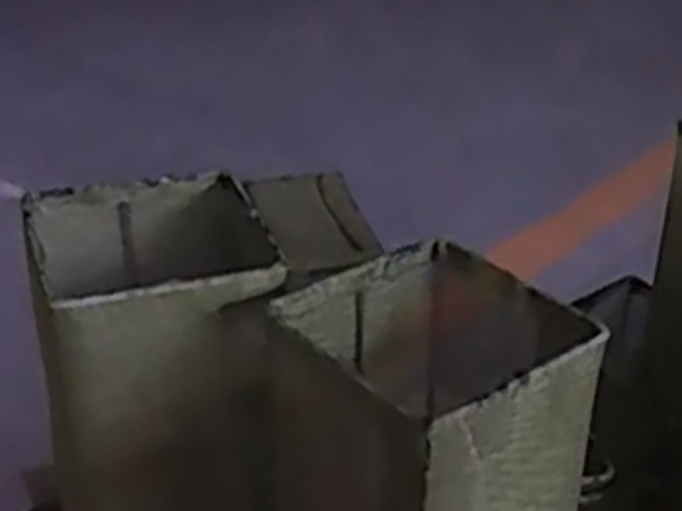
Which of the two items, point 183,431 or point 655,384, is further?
point 655,384

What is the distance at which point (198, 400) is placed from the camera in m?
0.756

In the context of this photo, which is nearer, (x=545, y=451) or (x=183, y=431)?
(x=545, y=451)

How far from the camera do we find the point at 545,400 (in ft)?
2.037

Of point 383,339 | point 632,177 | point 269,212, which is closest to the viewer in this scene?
point 383,339

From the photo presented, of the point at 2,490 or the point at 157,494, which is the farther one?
the point at 2,490

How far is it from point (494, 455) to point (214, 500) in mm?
258

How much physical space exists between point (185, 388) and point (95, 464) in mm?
94

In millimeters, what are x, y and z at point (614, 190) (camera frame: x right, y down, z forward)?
(428, -101, 1810)

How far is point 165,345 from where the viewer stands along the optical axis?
2.368 ft

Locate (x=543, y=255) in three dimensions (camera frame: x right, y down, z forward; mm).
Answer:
(314, 0, 1790)

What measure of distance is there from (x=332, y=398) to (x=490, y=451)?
9.5cm

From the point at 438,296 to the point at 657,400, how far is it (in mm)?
372

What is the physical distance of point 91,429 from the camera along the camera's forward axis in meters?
0.766

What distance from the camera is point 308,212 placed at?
159.2cm

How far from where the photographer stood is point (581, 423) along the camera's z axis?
0.657 metres

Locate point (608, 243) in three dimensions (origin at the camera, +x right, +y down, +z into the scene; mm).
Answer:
(409, -18, 1768)

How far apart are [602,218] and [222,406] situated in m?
1.147

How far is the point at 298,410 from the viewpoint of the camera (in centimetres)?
68.0

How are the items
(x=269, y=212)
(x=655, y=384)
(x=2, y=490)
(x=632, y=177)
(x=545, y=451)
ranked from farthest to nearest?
(x=632, y=177) > (x=269, y=212) > (x=2, y=490) > (x=655, y=384) > (x=545, y=451)

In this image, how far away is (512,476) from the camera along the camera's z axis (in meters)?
0.629

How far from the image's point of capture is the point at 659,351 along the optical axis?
1.000 metres

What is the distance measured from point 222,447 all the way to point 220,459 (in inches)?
0.42
